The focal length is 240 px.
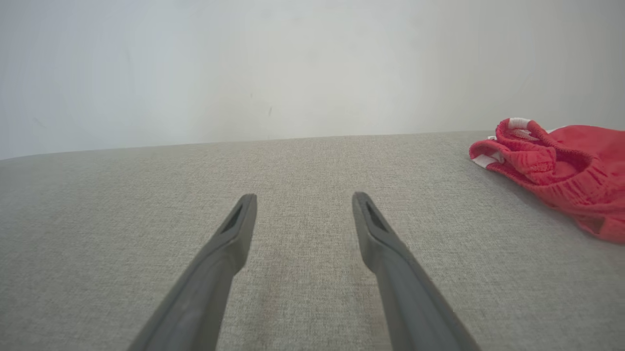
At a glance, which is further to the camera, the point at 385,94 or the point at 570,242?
the point at 385,94

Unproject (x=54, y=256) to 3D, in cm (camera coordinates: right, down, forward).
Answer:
(-19.0, 4.7, 16.7)

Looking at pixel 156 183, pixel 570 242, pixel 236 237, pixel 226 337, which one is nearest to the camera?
pixel 236 237

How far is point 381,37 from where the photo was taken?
41.2cm

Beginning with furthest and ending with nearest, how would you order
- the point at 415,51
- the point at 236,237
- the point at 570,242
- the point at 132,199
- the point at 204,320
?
the point at 415,51 > the point at 132,199 > the point at 570,242 > the point at 236,237 > the point at 204,320

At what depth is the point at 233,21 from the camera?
413 millimetres

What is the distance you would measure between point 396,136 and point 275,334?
29.6cm

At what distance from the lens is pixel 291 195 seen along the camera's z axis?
213mm

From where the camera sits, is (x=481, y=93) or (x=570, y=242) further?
(x=481, y=93)

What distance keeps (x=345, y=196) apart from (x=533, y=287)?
0.14m

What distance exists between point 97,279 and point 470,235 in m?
0.25

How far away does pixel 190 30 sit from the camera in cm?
42.5

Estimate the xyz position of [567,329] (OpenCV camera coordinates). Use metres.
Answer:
(0.130, 0.070, 0.112)

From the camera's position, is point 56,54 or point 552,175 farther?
point 56,54

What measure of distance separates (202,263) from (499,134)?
0.28 meters

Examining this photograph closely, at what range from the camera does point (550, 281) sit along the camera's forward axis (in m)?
0.13

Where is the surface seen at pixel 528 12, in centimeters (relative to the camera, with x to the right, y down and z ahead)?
(36.2, -30.2, 37.2)

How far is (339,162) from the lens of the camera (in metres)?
0.27

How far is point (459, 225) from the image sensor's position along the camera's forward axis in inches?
6.79

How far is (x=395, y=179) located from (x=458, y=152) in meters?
0.11

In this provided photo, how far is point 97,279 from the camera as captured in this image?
0.15 meters

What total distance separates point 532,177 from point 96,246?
0.34m

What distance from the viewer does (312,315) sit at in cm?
12.7
